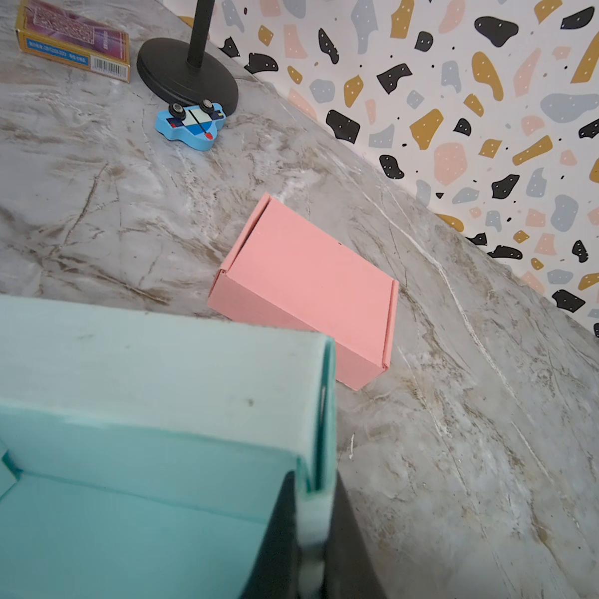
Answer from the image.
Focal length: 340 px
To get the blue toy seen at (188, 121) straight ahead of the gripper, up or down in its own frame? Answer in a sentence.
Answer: In the gripper's own frame, the vertical direction toward the blue toy seen at (188, 121) is up.
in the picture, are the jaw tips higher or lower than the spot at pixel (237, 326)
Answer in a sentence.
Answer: In the picture, the jaw tips appear lower than the spot at pixel (237, 326).
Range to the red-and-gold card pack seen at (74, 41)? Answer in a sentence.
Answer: The red-and-gold card pack seen at (74, 41) sits about 12.7 inches away.
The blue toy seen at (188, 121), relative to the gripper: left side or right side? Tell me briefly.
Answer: My answer: left.
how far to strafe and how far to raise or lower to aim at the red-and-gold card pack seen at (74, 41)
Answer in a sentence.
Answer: The offset is 8.8 inches left and 5.8 inches up.
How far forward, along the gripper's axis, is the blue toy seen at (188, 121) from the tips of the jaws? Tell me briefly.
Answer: 12.7 inches from the fingertips.
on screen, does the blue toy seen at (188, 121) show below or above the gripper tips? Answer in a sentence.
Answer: In the frame, the blue toy seen at (188, 121) is above the gripper tips.
